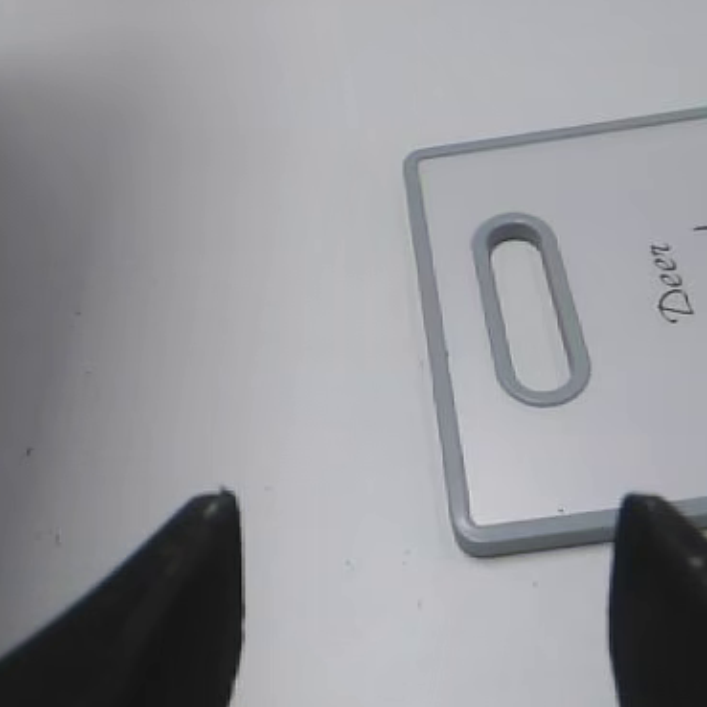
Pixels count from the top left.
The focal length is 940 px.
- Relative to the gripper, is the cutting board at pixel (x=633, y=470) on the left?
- No.
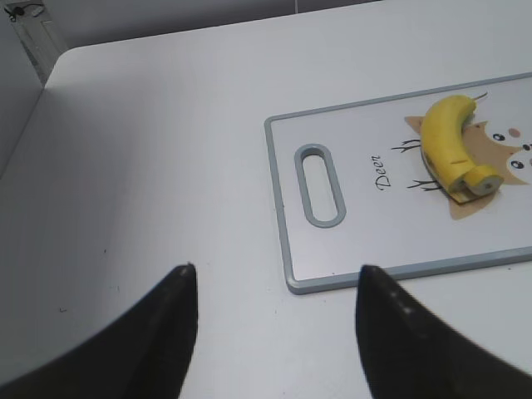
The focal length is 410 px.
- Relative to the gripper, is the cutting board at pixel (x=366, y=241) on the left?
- No.
